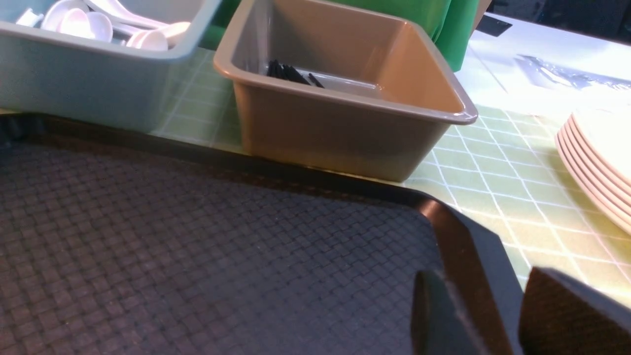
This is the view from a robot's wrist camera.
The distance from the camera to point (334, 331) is 28.4 cm.
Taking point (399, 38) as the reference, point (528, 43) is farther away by 49.6 cm.
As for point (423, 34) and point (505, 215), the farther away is point (423, 34).
